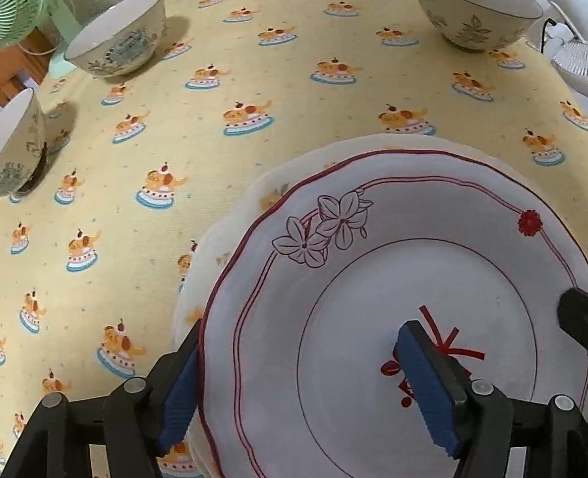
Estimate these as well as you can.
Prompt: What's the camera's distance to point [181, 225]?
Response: 19.4 centimetres.

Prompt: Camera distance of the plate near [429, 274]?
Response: 12.7 centimetres.

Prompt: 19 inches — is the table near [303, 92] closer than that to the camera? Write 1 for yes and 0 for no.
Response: 1

